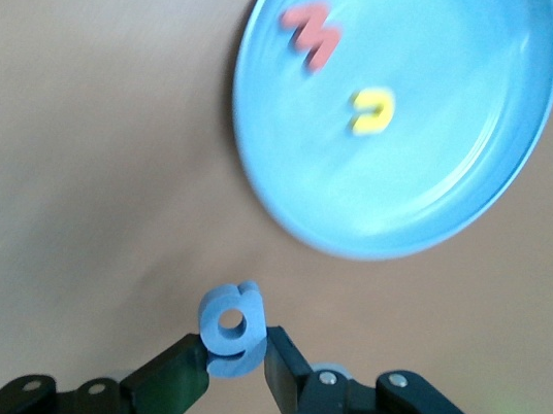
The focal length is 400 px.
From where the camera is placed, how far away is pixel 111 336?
249 millimetres

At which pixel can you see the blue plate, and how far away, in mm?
[466,216], 265 mm

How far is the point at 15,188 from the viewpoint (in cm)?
20.2

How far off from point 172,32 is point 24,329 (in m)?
0.191

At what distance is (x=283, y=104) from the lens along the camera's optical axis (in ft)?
0.723

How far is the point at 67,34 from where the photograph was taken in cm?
18.4

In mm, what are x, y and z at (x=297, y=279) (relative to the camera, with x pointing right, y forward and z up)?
(14, 273, -49)

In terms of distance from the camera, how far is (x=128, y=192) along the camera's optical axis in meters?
0.219

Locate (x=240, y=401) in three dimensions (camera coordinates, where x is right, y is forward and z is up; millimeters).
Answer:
(-27, 300, -145)

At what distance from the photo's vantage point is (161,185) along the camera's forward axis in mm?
223

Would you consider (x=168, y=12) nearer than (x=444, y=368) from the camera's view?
Yes

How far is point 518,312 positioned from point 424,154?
0.192 meters

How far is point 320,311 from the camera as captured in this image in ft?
0.946

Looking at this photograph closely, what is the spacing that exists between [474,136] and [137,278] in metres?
0.231

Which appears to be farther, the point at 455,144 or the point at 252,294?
the point at 455,144

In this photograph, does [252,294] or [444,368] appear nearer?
[252,294]

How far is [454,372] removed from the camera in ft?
1.167

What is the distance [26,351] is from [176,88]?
0.602 ft
